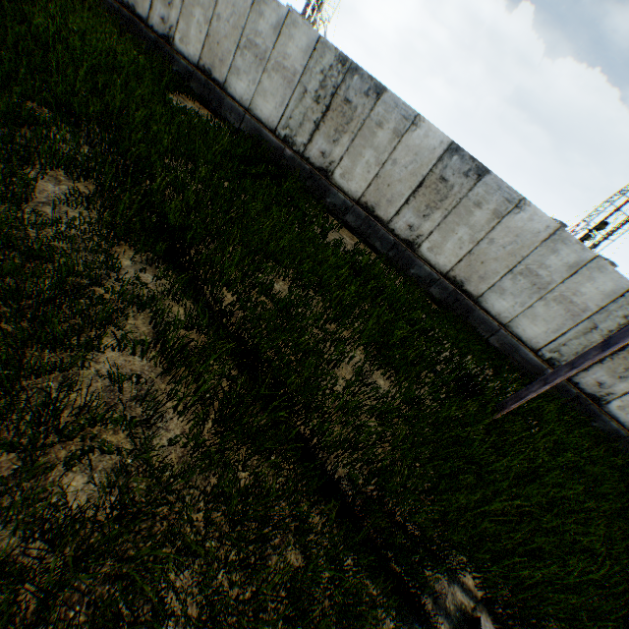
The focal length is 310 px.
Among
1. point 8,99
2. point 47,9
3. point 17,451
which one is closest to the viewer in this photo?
point 17,451

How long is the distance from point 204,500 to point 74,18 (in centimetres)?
1305

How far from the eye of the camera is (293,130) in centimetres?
1031

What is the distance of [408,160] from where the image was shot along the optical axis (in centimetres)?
930

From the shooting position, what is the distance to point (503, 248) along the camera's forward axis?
9.12 m

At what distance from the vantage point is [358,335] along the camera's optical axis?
6375 mm

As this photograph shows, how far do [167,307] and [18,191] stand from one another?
7.69 feet

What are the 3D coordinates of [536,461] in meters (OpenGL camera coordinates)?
(4.34, -2.88, -6.16)

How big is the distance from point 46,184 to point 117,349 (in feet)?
9.87

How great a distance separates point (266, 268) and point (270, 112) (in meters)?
7.46

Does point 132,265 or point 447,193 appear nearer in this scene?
point 132,265

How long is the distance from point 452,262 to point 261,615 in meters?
9.63

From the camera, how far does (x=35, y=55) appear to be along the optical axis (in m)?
6.28

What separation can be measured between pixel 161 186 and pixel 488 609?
7.53m

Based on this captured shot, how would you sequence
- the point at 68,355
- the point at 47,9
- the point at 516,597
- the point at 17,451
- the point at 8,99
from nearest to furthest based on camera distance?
the point at 17,451 → the point at 68,355 → the point at 516,597 → the point at 8,99 → the point at 47,9

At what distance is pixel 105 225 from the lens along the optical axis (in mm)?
4383

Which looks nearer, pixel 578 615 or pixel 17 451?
pixel 17 451

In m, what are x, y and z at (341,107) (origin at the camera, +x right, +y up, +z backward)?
(0.82, 6.26, -9.52)

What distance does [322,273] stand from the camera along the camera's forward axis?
6.98 metres

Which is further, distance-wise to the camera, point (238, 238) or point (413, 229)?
point (413, 229)

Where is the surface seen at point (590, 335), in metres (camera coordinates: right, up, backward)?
(7.92, -0.61, -9.03)

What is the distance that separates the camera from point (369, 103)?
919cm

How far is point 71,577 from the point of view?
1920 mm
